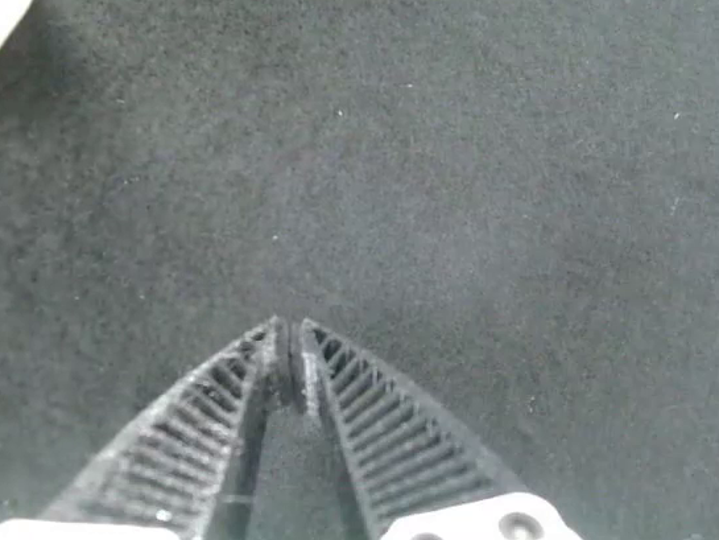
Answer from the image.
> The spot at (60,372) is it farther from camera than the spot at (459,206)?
Nope
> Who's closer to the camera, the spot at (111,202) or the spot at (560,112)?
The spot at (111,202) is closest.
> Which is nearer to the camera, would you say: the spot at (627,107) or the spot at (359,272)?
Should be the spot at (359,272).
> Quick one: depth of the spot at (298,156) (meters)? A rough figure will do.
It's roughly 0.17 metres from the lens.
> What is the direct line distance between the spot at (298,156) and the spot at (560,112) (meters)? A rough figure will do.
My estimate is 0.09 metres.
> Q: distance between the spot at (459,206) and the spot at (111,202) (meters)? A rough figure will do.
About 0.10 metres apart.
